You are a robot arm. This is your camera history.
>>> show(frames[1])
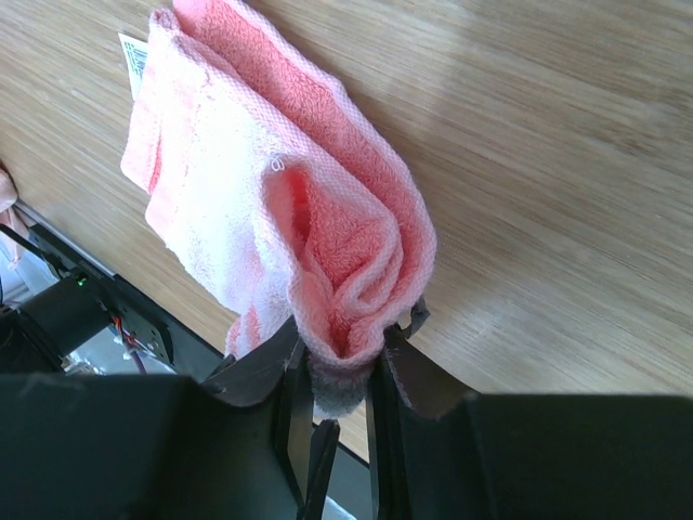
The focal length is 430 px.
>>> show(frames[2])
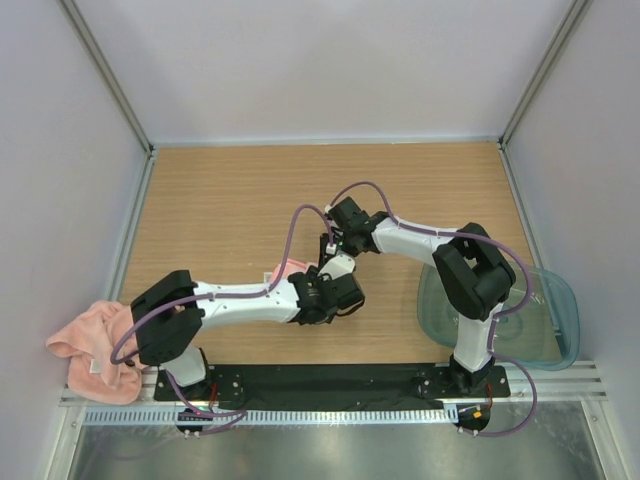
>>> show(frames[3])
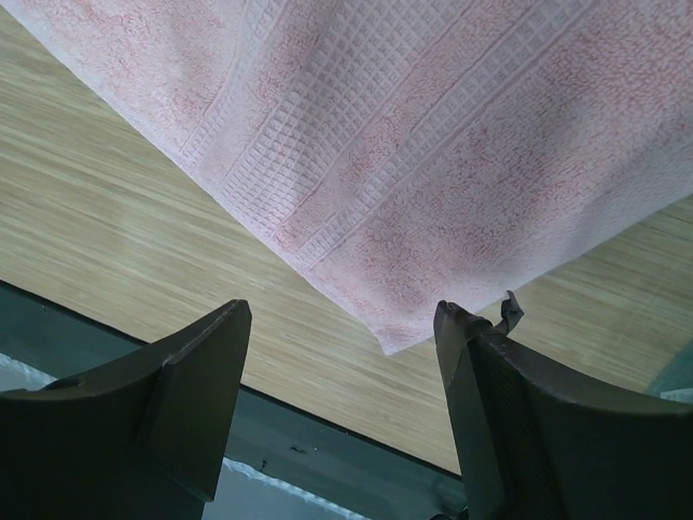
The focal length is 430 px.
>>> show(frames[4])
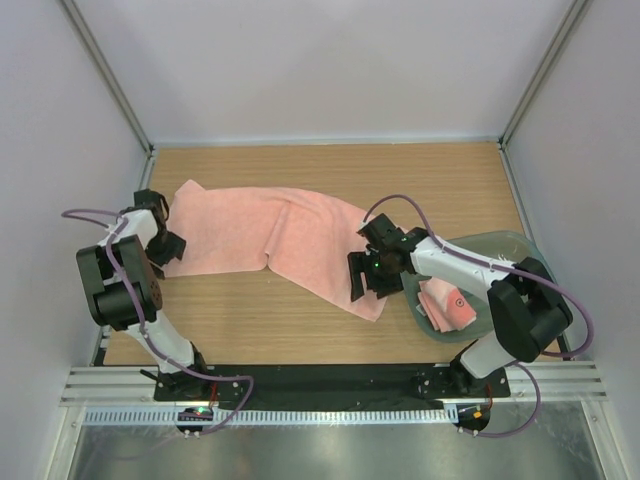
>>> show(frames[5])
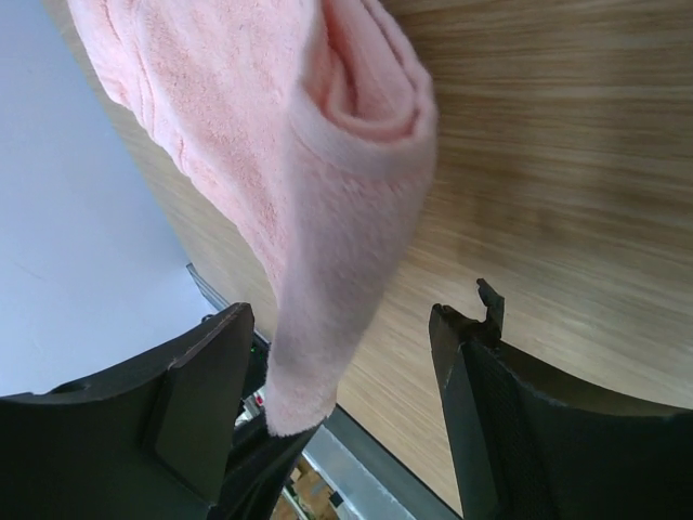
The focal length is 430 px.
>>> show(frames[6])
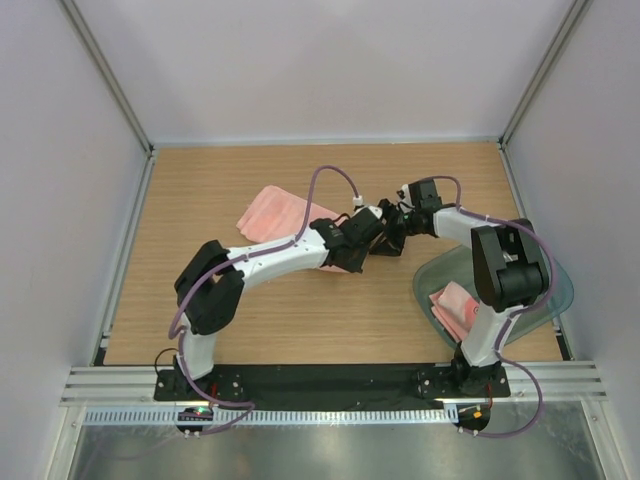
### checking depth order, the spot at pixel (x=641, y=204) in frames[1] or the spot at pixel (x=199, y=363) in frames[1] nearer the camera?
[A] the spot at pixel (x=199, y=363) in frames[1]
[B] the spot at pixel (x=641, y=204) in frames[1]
[B] the spot at pixel (x=641, y=204) in frames[1]

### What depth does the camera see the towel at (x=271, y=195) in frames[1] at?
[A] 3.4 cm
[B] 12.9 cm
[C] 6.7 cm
[B] 12.9 cm

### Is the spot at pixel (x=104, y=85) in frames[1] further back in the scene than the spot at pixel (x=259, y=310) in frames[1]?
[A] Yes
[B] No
[A] Yes

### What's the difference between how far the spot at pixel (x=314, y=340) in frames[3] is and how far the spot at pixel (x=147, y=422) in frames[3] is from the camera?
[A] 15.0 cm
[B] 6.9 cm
[A] 15.0 cm

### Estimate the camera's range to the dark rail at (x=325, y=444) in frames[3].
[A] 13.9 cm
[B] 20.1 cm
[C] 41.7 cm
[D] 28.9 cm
[D] 28.9 cm

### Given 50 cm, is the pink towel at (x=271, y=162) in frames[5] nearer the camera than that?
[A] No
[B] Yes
[B] Yes

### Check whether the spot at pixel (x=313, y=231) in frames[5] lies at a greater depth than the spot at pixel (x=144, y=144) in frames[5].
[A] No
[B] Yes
[A] No

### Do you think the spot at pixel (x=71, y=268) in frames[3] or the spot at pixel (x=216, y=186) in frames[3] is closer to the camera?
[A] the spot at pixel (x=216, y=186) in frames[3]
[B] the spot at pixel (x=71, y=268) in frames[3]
[A] the spot at pixel (x=216, y=186) in frames[3]

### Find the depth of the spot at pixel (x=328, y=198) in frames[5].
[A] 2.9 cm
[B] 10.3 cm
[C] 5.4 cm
[B] 10.3 cm

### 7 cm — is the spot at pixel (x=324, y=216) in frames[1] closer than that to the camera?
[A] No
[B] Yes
[A] No

